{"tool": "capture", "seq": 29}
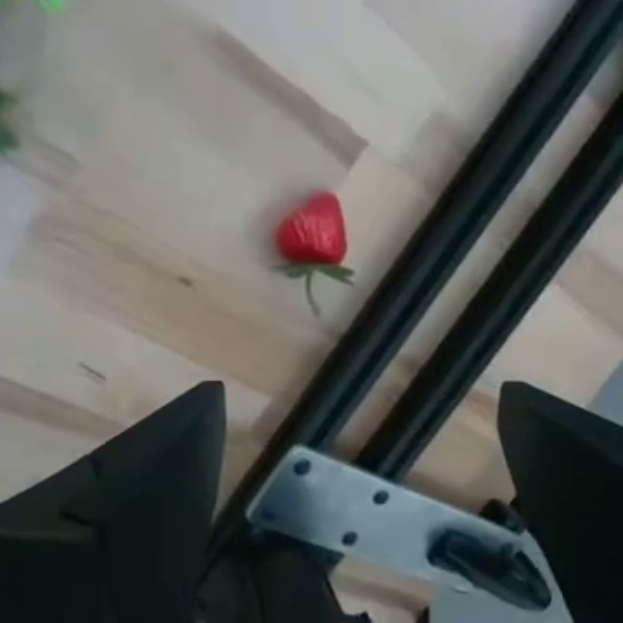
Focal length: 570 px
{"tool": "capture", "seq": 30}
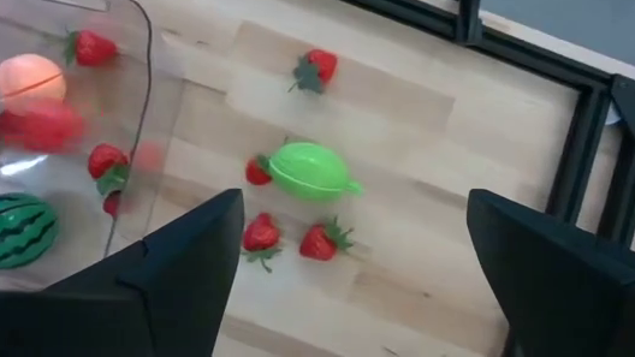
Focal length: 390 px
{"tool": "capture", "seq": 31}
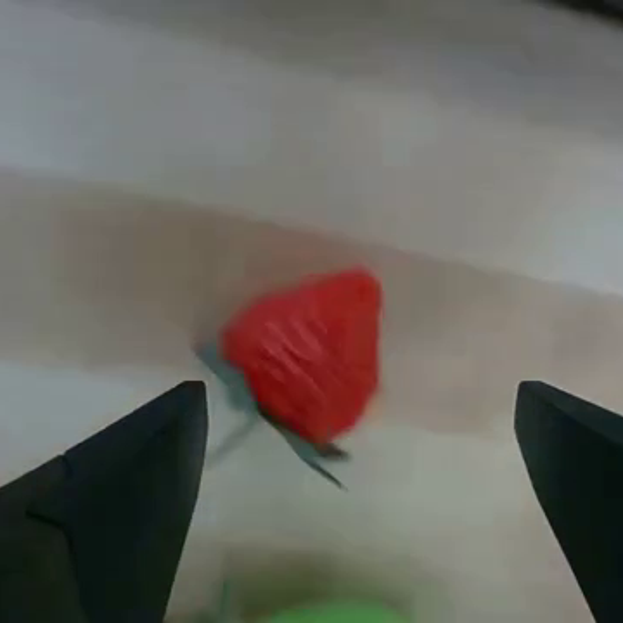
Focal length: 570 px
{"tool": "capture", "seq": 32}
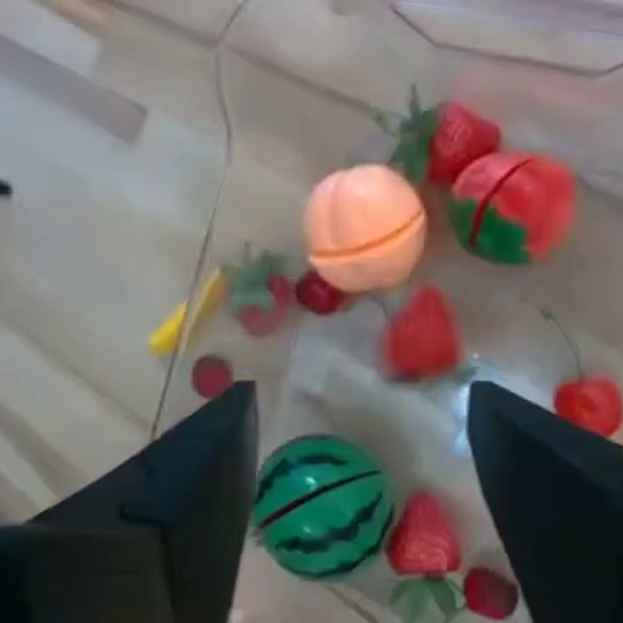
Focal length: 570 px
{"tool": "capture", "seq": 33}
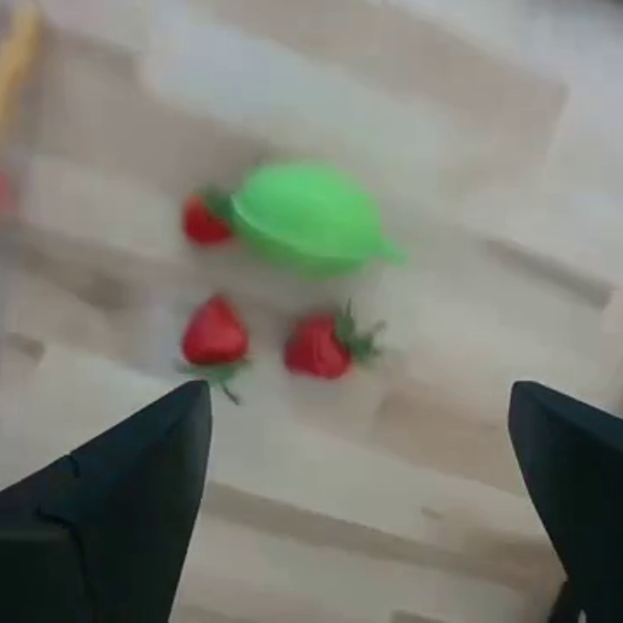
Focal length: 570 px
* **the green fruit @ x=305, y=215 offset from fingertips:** Left 1.9 cm; up 0.7 cm; forward 15.2 cm.
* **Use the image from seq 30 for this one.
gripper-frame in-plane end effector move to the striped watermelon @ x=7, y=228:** Left 25.9 cm; down 11.4 cm.
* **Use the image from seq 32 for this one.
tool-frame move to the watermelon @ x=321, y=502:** Left 1.2 cm; down 9.5 cm; forward 8.8 cm.
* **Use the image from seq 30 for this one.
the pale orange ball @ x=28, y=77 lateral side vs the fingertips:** Left.
